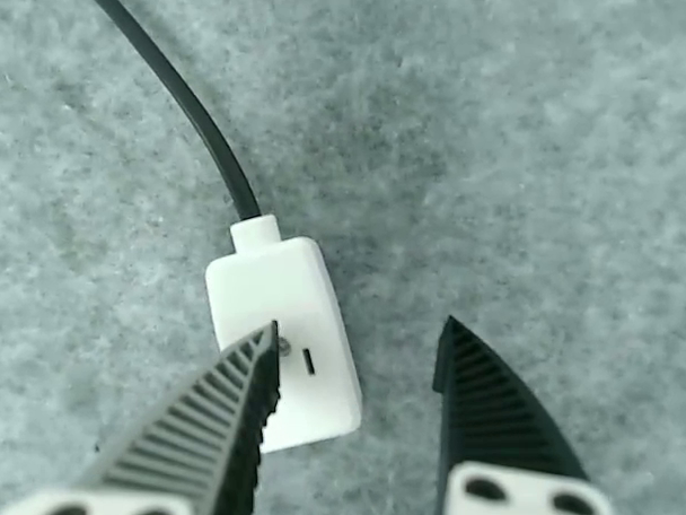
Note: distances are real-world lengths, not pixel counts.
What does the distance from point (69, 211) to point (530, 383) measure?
136mm

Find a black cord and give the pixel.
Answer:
(179,101)

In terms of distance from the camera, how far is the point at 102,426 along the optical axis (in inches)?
5.75

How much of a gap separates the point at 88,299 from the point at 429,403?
0.327 ft

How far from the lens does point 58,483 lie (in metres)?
0.148

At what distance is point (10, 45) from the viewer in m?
0.140

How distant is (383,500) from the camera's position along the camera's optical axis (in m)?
0.143

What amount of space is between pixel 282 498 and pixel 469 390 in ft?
0.247

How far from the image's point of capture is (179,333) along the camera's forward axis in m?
0.143

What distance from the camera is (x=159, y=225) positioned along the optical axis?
141 mm

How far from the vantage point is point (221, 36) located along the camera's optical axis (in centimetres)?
13.7

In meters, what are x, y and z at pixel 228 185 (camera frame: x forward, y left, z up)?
(0.135, 0.030, 0.019)

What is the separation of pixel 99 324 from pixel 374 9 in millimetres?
114

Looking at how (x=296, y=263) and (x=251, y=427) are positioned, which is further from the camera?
(x=296, y=263)

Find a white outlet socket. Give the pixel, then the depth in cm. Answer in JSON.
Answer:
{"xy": [299, 314], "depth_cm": 12.7}

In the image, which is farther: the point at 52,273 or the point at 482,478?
the point at 52,273

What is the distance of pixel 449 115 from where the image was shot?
0.442 feet

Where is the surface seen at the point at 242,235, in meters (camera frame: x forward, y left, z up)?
(0.132, 0.026, 0.006)
